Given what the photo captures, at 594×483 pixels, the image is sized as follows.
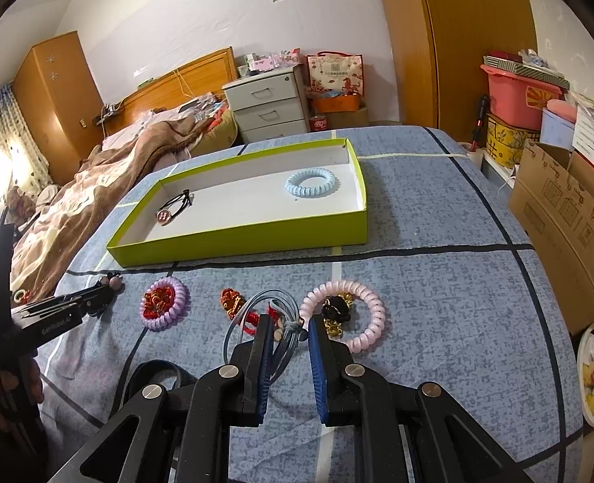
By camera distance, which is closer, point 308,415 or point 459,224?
point 308,415

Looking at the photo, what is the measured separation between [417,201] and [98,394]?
0.331 m

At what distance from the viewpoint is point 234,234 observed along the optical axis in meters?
0.193

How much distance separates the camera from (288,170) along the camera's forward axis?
30.7cm

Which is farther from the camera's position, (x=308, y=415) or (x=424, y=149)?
(x=424, y=149)

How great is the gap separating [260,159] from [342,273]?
196 mm

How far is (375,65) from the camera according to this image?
1.308 m

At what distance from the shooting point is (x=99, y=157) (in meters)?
1.394

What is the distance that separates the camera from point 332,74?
128.4cm

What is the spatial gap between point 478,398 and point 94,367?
28.8 centimetres

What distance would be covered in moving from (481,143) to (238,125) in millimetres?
1227

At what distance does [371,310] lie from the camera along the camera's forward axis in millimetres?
145

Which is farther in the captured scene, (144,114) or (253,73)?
(144,114)

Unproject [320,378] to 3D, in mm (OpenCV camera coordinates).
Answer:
(8, 43, 72)

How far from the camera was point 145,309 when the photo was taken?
0.179m

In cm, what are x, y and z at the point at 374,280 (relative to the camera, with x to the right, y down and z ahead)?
(5.3, 2.6, 16.6)

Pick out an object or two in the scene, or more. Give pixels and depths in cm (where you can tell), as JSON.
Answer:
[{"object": "curtained window", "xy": [9, 149]}, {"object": "wooden headboard", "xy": [176, 83], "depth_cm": 144.2}, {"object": "pink plastic tub", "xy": [519, 96]}]

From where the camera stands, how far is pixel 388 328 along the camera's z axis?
138 millimetres
